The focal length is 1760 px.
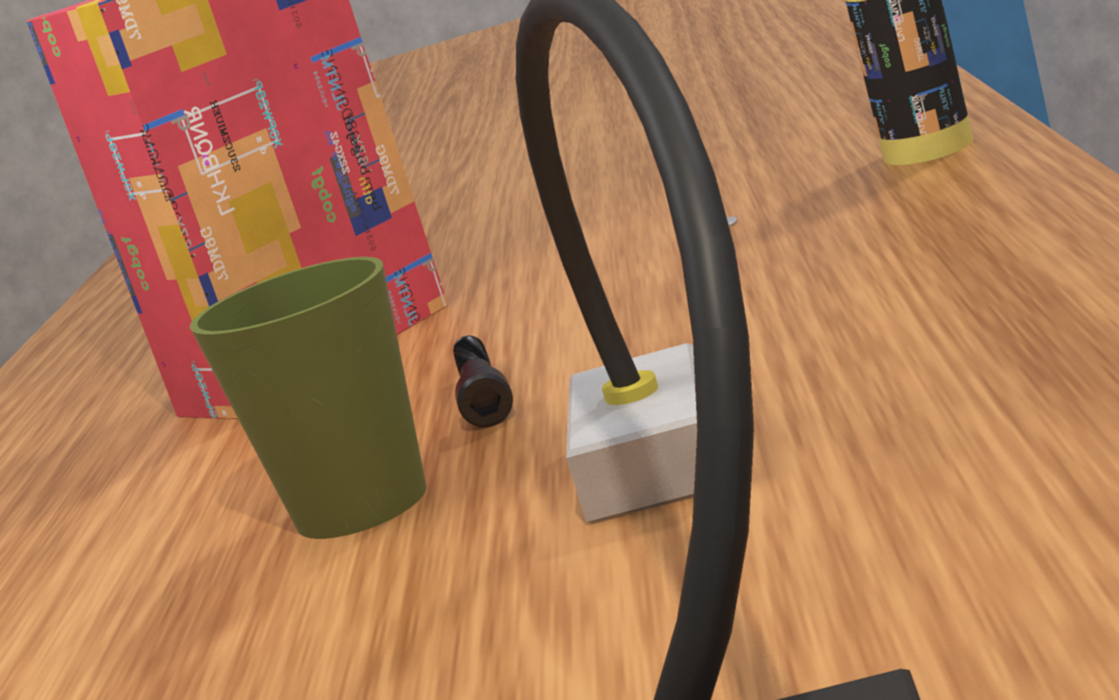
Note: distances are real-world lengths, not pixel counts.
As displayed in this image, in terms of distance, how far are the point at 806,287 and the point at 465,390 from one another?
17.8 cm

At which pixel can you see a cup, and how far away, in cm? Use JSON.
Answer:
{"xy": [321, 393], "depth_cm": 67.8}

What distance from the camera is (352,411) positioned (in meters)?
0.685

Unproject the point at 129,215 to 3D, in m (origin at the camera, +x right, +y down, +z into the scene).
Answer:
(-0.217, -0.068, 0.889)

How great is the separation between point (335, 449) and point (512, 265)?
0.369m

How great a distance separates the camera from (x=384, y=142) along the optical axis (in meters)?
0.962

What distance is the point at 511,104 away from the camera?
1.612 m

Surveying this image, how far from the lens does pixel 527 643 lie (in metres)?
0.566

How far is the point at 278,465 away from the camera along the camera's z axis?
0.696 m

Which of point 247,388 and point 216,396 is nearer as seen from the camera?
point 247,388

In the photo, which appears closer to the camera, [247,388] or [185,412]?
[247,388]

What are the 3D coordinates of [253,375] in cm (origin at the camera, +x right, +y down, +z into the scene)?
(-11.7, 1.0, 67.6)

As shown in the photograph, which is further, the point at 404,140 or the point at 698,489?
the point at 404,140

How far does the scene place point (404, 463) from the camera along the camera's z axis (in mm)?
707

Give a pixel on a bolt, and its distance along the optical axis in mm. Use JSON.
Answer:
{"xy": [480, 385], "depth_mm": 770}

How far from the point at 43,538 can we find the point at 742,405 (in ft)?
1.819

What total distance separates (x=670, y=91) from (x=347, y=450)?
34.2cm

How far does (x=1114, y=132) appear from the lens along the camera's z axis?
3.727 m

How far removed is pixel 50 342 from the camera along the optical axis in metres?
1.217
